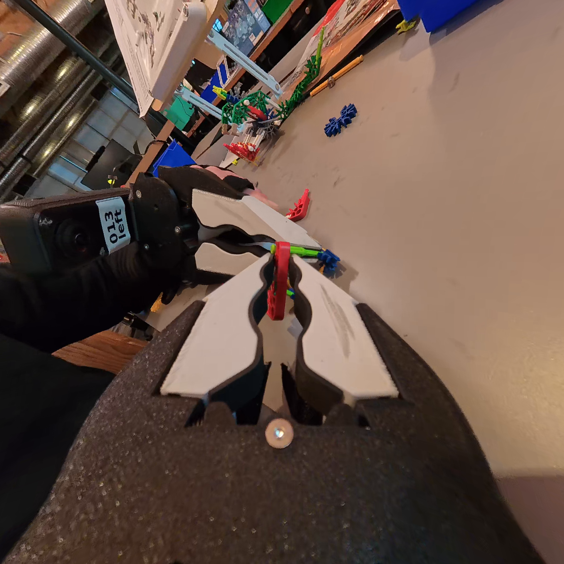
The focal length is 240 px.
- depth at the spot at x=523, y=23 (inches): 6.1
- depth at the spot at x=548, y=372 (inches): 3.3
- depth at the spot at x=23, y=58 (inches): 135.2
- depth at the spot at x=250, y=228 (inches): 6.6
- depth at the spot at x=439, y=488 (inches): 1.7
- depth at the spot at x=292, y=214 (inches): 9.4
